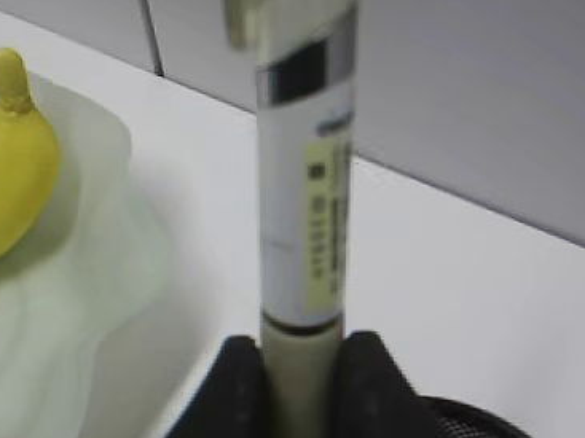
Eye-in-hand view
Of the two, the spot at pixel (440, 53) and the pale pen at (305, 201), the one nearest the camera is the pale pen at (305, 201).
Of the two, the spot at pixel (448, 346) and the spot at pixel (171, 45), the one nearest the camera is the spot at pixel (448, 346).
Of the two, the spot at pixel (372, 340) and the spot at pixel (429, 198), the one nearest the camera is the spot at pixel (372, 340).
Of the two, the spot at pixel (518, 410) and the spot at pixel (19, 241), the one nearest the camera is the spot at pixel (518, 410).
